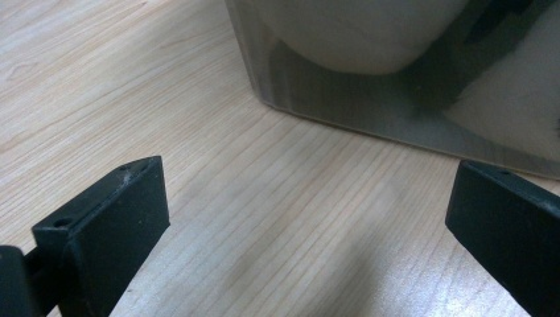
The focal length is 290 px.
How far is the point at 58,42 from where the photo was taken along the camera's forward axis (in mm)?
210

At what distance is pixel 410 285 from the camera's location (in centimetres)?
12.1

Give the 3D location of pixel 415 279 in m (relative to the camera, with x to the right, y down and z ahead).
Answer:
(0.059, 0.052, 0.122)

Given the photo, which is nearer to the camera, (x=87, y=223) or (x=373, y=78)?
(x=87, y=223)

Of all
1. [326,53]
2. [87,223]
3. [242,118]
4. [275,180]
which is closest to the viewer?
[87,223]

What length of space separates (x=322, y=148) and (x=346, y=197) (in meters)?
0.030

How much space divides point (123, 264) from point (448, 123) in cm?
13.7

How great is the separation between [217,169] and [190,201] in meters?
0.021

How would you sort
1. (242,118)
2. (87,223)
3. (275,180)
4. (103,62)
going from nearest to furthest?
1. (87,223)
2. (275,180)
3. (242,118)
4. (103,62)

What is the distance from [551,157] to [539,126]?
23 millimetres

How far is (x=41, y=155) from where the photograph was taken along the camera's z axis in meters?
0.161

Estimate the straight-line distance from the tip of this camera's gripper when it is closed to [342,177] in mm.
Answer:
41

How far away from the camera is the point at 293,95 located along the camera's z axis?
0.150 meters

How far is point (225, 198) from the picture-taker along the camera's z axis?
14.4 cm

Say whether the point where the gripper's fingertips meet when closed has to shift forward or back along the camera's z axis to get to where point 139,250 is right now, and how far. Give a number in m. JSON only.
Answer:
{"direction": "back", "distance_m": 0.040}

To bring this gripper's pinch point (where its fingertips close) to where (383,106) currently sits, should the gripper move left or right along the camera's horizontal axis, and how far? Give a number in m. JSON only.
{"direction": "right", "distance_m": 0.039}

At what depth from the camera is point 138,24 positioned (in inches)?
8.55

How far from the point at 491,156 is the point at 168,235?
15.4 centimetres

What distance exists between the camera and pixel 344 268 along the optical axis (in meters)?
0.126

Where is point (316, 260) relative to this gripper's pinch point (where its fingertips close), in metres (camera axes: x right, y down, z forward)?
(0.006, 0.040, 0.016)

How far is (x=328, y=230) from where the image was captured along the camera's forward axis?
13.5 centimetres

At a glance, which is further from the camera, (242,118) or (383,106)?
(242,118)

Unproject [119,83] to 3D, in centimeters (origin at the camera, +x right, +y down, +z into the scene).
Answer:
(-10.4, -4.9, 18.7)

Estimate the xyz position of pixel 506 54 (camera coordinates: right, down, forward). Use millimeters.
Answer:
(77, -35, 96)

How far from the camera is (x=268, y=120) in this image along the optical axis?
0.167 meters

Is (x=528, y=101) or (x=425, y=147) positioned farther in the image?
(x=425, y=147)

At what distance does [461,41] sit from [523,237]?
6.6cm
